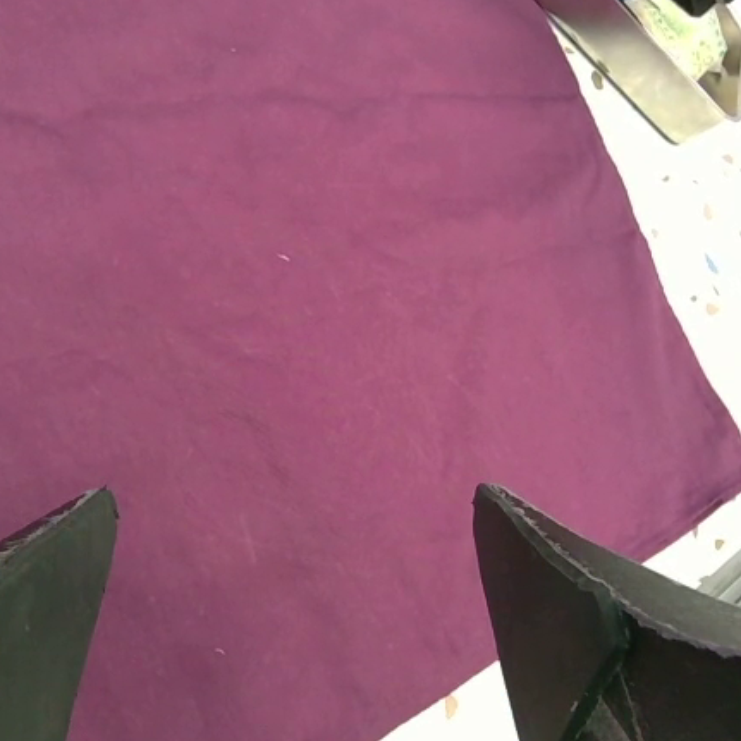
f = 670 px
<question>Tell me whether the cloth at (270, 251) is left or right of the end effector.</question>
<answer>My answer: left.</answer>
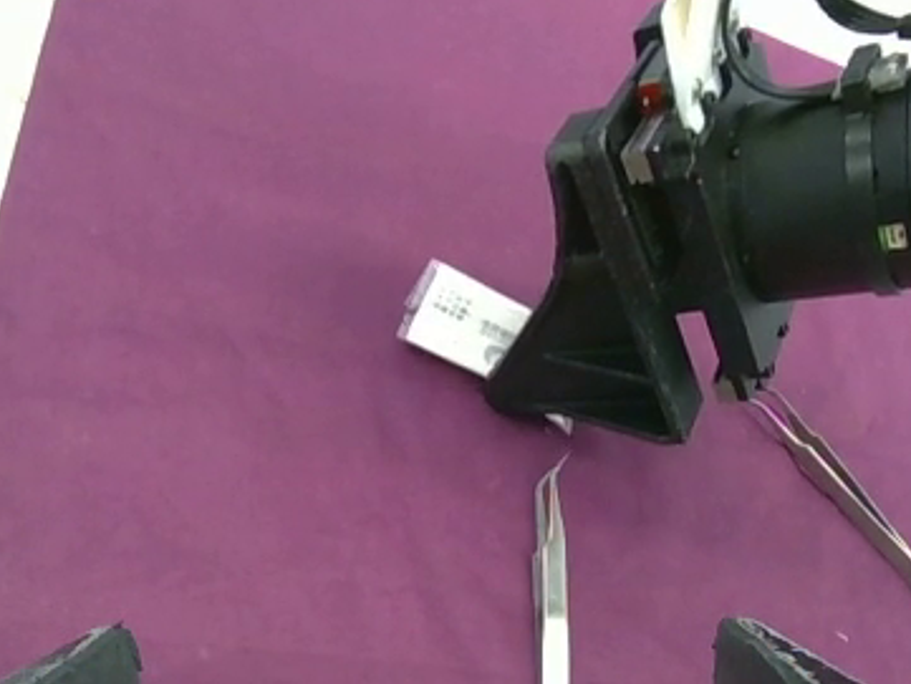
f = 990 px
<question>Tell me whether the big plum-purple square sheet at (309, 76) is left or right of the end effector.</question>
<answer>My answer: left.</answer>
